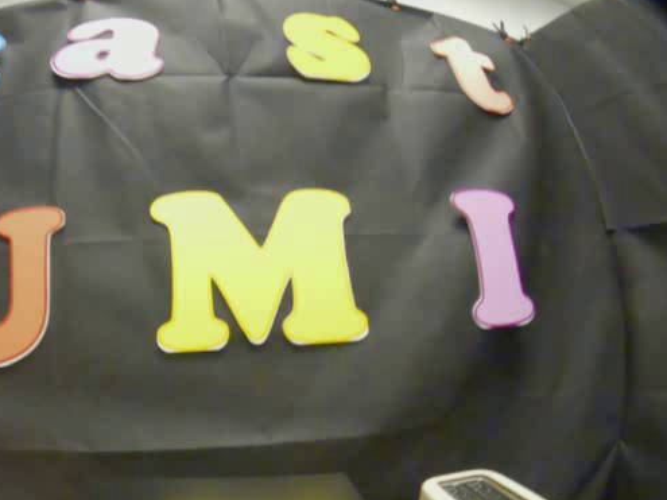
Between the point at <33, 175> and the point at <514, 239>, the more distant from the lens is the point at <514, 239>.
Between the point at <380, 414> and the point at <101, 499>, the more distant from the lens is the point at <380, 414>.
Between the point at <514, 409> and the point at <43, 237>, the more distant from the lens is the point at <514, 409>.
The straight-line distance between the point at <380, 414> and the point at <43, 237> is 644 millimeters.
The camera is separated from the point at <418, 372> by 706 millimeters.
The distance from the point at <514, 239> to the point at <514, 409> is 374 millimeters.
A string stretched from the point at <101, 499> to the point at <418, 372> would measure 533 millimeters.
